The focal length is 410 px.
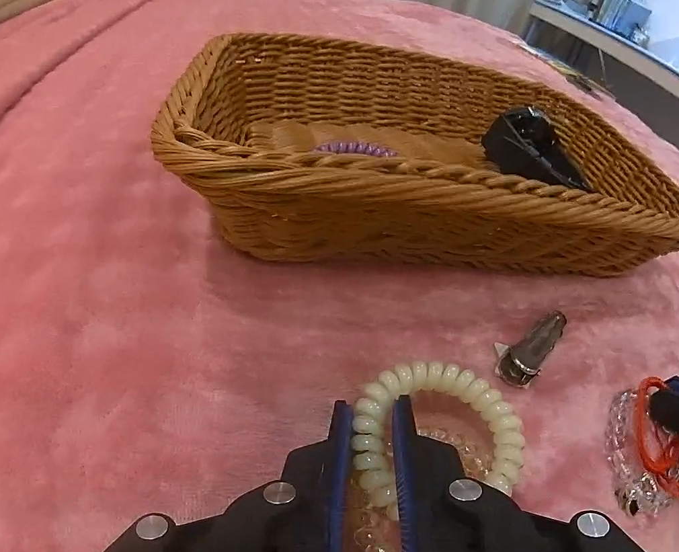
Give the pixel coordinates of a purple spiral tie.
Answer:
[355,148]

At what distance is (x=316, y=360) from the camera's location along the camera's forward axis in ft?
0.459

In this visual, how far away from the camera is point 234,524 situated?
0.065m

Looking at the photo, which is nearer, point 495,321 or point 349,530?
point 349,530

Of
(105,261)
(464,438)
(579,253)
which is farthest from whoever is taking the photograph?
(579,253)

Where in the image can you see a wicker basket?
(375, 202)

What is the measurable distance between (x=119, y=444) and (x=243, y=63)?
22.7cm

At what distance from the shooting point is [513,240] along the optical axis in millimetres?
166

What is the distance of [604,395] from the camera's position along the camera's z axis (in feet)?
0.480

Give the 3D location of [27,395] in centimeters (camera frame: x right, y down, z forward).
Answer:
(-10.7, 3.7, 10.6)

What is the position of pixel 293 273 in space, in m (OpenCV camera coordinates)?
(-0.019, -0.001, 0.168)

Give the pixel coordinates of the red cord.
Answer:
(661, 458)

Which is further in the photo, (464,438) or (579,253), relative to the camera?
(579,253)

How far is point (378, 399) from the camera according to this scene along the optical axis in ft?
0.382

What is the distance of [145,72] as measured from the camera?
0.320m

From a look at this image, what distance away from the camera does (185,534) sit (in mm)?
64

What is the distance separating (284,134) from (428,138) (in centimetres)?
10.1

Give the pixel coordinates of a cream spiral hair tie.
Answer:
[483, 397]

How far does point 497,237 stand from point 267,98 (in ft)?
0.579

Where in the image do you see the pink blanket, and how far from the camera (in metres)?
[39,337], 0.123 metres

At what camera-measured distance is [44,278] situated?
0.465ft

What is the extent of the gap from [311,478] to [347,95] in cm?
24.5
